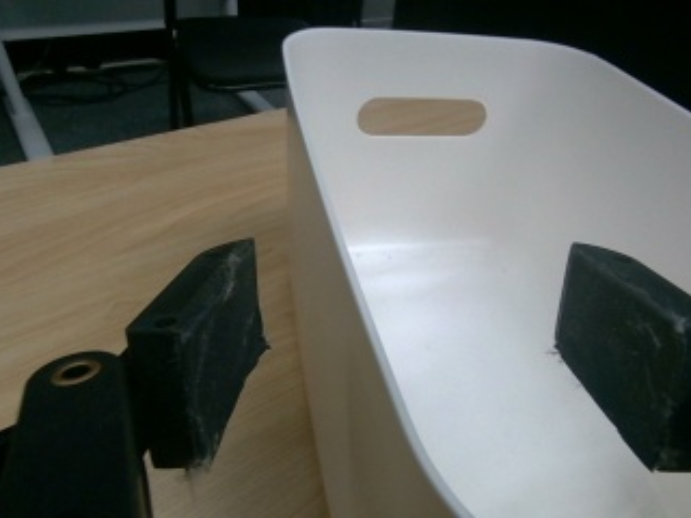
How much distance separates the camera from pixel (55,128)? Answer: Maybe 62.2 inches.
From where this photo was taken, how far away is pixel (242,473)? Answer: It's roughly 8.6 inches from the lens.
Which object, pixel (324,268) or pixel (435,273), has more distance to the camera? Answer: pixel (435,273)
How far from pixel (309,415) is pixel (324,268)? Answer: It's about 5.3 inches.
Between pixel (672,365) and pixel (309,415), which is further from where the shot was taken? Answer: Pixel (309,415).
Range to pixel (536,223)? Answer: About 12.3 inches from the camera.
